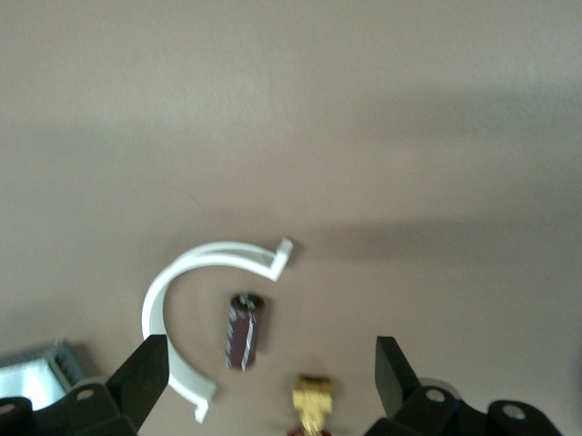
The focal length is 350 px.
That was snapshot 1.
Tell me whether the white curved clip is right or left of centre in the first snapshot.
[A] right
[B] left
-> B
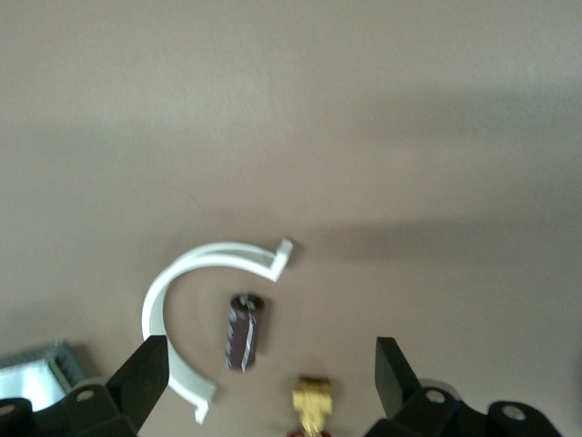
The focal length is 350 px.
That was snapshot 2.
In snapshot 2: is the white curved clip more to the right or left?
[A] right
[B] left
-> B
